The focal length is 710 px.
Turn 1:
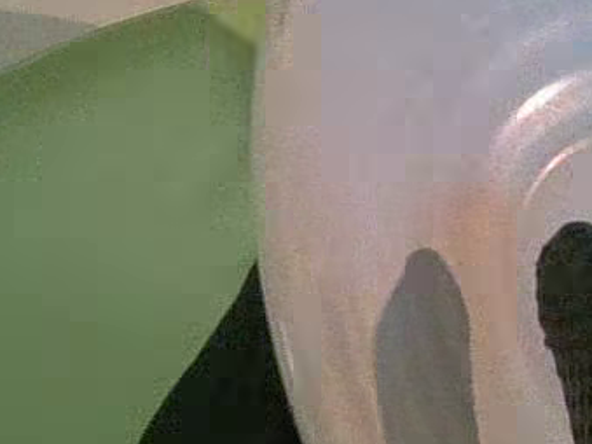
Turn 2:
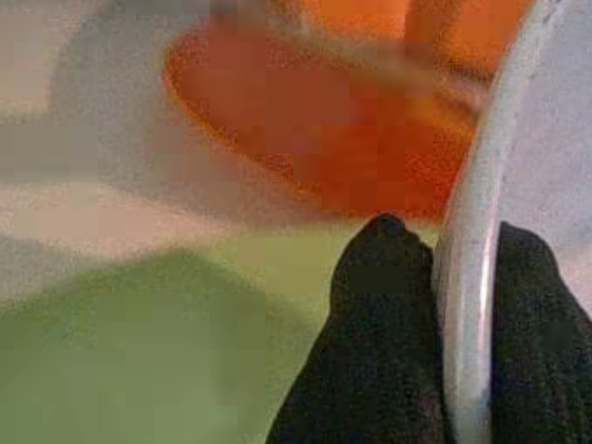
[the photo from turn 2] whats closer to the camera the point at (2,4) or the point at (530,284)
the point at (530,284)

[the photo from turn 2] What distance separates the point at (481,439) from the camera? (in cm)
6.2 centimetres

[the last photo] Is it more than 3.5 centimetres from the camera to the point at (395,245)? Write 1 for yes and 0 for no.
1

